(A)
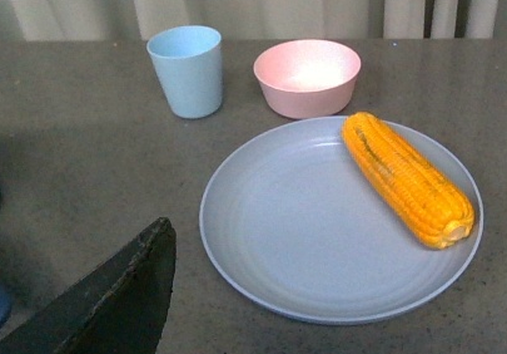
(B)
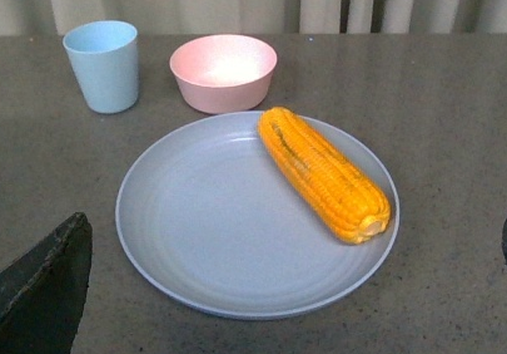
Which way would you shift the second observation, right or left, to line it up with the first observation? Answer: right
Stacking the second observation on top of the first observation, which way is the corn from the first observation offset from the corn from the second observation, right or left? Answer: right
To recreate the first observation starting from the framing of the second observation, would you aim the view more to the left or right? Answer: left
